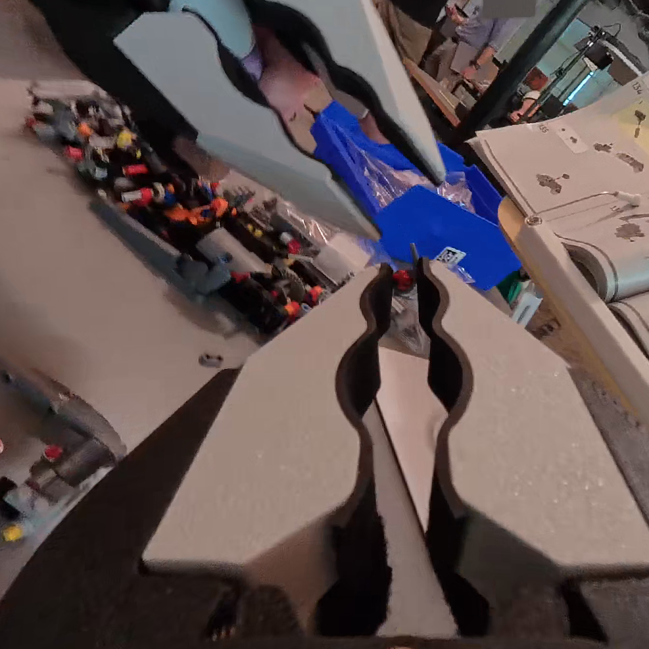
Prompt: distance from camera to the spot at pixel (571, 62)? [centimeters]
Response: 212.7

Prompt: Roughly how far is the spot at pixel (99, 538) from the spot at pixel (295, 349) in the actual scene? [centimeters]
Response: 4.3

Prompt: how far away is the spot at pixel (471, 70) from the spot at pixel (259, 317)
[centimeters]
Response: 418.3

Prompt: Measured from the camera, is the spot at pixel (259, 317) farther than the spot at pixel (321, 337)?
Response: yes

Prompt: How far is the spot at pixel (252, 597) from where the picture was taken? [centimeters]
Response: 6.2

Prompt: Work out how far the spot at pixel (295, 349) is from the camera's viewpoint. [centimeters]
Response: 10.1

